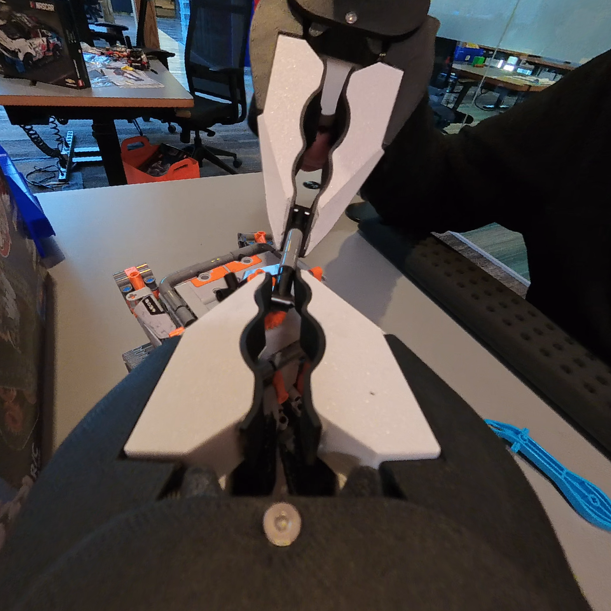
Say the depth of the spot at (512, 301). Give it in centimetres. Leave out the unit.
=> 39
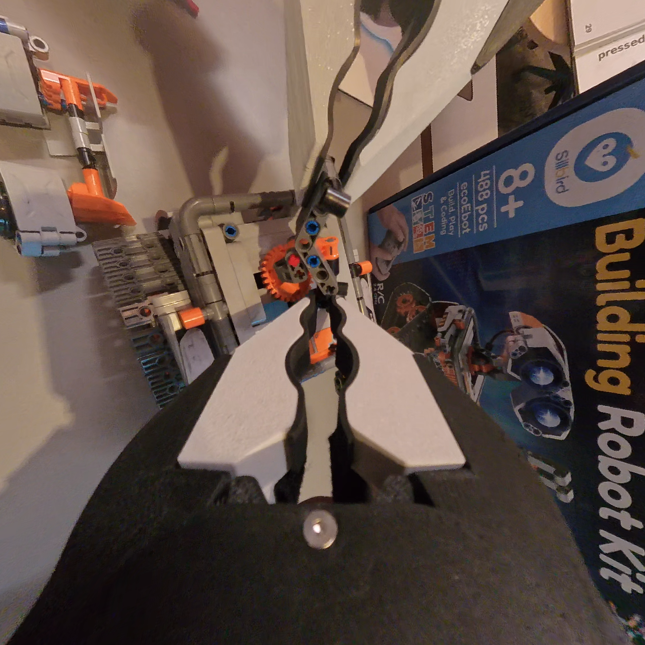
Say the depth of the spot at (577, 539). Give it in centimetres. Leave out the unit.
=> 18
